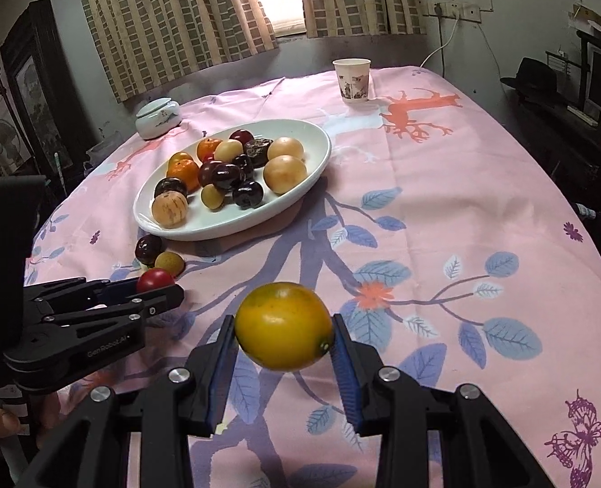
What's the distance from my viewpoint to point (275, 73)?
Approximately 108.9 centimeters.

how far is it point (311, 307) to point (197, 434)
Approximately 6.3 centimeters.

How far away does point (296, 206) sit from the point where this was shot?
Approximately 27.8 centimeters.

how far behind point (208, 321), depth-wise, is point (322, 68)?
Approximately 84.9 centimeters.

